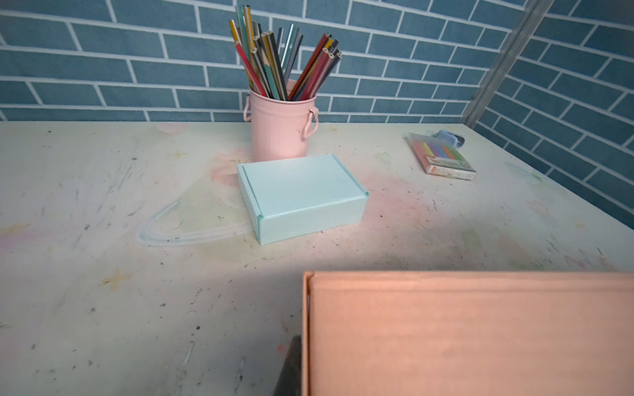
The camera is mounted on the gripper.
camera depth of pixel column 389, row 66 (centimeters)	55.1
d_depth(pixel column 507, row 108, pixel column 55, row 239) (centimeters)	41.1
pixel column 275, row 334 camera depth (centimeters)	20.6
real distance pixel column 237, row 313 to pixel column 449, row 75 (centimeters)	76.9
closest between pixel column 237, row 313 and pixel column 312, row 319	pixel column 312, row 319
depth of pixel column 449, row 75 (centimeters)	62.2
